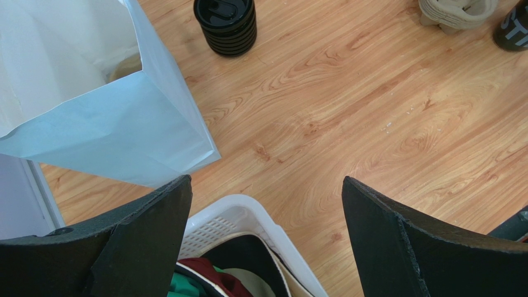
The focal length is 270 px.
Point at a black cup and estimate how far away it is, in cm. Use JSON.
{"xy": [226, 17], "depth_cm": 39.9}
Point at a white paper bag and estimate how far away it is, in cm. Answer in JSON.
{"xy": [118, 130], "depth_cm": 22.0}
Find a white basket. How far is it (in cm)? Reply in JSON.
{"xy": [235, 215], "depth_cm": 33.8}
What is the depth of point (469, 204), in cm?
40.0
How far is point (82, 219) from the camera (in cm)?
42.0
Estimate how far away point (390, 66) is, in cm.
45.7
